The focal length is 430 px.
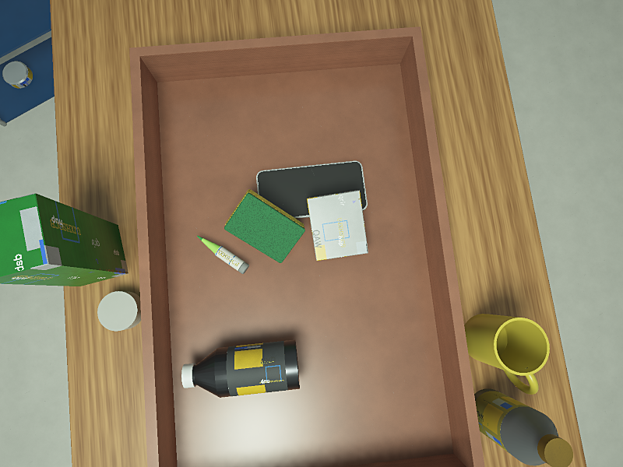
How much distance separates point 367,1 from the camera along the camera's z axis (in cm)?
67.8

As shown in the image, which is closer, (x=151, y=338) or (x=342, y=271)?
(x=151, y=338)

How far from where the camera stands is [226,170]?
0.628 m

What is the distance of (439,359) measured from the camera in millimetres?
599

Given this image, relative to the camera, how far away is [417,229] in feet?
2.050

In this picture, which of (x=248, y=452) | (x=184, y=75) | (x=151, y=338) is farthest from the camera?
(x=184, y=75)

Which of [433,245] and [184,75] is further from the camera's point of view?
[184,75]

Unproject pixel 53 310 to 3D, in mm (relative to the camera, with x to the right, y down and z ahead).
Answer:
(-834, 250, 1373)

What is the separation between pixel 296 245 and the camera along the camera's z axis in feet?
2.021

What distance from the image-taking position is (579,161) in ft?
4.927

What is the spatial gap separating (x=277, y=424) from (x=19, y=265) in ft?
1.215

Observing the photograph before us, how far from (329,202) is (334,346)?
202 mm

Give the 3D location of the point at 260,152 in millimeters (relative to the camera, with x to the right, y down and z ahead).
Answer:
(-76, -121, 634)

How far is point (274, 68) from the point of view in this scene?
2.090 ft

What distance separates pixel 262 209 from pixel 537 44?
1496 millimetres

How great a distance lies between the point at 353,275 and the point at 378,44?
1.082 ft

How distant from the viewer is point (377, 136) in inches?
25.32
